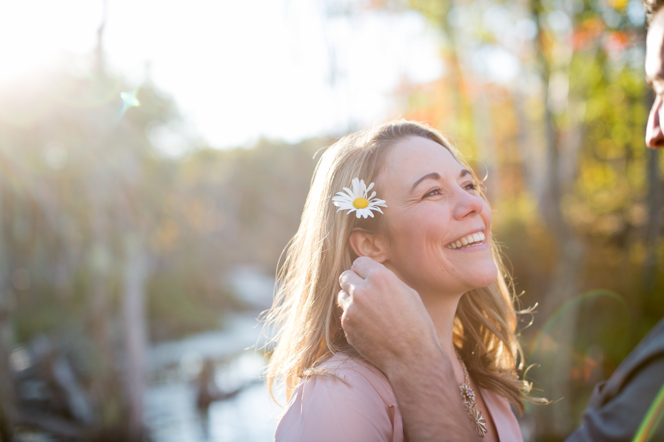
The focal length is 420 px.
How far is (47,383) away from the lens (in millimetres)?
14797

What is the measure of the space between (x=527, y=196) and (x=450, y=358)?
16277 mm

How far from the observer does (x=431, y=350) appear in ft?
4.20

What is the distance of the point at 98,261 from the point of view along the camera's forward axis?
10.3 meters

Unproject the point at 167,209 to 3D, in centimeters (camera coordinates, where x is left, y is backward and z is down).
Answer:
(509, -1300, -36)

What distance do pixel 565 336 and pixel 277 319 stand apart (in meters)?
7.20

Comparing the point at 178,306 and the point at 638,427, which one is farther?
the point at 178,306

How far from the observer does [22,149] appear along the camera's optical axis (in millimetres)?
10148

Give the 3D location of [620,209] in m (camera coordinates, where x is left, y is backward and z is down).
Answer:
(-8.13, -11.85, -0.32)

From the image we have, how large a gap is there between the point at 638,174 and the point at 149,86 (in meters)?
16.0

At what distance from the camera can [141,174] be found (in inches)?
421

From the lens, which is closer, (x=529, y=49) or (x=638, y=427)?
(x=638, y=427)

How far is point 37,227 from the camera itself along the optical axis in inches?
443

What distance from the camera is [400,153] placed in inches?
70.2

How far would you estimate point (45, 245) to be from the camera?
465 inches

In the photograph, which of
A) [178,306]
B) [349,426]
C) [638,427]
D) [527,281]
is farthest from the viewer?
[178,306]

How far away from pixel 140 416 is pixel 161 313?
1299cm

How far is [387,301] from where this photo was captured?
1.31 meters

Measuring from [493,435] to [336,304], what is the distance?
851 millimetres

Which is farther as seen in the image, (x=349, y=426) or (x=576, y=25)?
(x=576, y=25)

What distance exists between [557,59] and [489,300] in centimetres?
1243

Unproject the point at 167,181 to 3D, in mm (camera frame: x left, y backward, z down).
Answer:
(5606, -14352, -1357)

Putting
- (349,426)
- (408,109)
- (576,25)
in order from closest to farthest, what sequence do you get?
(349,426)
(576,25)
(408,109)
